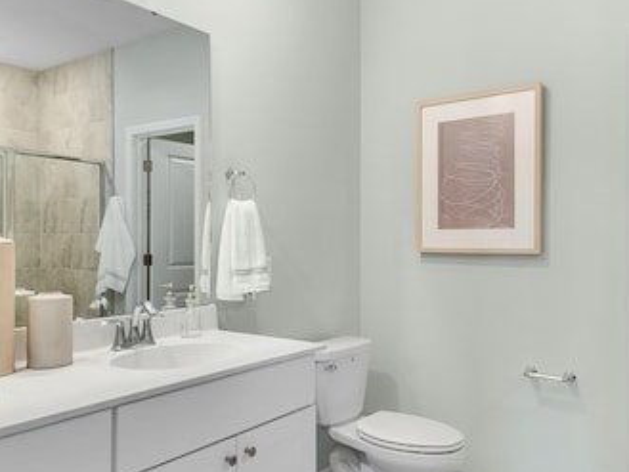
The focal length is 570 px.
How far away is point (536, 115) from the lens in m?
2.45

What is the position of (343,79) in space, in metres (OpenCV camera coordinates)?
(0.15, -0.79, 2.93)

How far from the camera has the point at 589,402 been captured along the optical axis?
2.33m

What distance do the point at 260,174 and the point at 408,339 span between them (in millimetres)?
1133

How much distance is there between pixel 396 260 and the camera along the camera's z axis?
292 centimetres

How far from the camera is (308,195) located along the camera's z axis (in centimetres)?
270

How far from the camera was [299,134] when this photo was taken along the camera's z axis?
8.69 feet

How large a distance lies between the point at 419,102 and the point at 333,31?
55cm

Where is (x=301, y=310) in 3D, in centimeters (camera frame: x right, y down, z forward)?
(-6, 35, 265)

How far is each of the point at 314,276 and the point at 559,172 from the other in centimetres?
118

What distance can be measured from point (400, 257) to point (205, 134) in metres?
1.20

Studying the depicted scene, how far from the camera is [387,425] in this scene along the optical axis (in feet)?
7.70

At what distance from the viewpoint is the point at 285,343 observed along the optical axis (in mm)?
1903

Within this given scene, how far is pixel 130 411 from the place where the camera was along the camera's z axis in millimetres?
1310

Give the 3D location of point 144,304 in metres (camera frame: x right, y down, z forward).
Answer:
(-0.57, 0.23, 1.95)

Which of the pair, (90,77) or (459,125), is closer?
(90,77)

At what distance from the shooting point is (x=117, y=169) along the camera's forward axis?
6.31ft

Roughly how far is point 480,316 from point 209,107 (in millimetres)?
1518

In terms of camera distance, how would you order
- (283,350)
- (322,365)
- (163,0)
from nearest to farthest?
(283,350)
(163,0)
(322,365)

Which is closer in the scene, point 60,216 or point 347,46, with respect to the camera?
point 60,216

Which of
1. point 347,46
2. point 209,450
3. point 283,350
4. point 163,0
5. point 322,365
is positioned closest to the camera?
point 209,450

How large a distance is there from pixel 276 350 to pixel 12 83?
3.57 feet

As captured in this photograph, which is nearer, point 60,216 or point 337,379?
point 60,216
